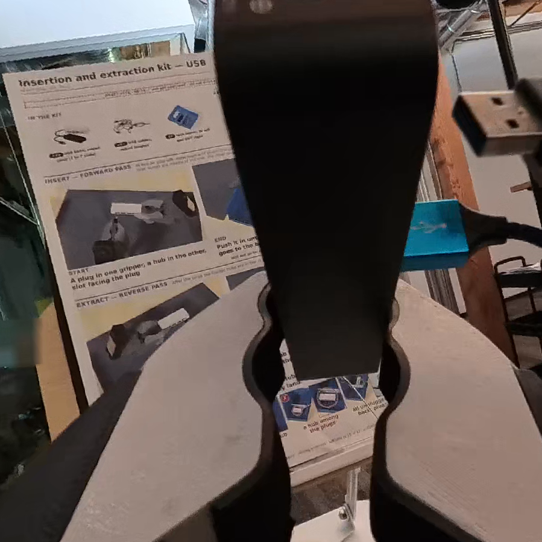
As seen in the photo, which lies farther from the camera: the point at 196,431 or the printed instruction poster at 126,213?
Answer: printed instruction poster at 126,213
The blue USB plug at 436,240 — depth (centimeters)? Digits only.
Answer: 9.4
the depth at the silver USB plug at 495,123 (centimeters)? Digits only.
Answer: 8.1
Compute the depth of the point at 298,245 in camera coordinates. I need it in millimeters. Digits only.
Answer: 77
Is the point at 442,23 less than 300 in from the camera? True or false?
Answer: True
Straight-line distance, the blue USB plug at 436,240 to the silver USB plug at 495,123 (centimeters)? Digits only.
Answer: 2.4
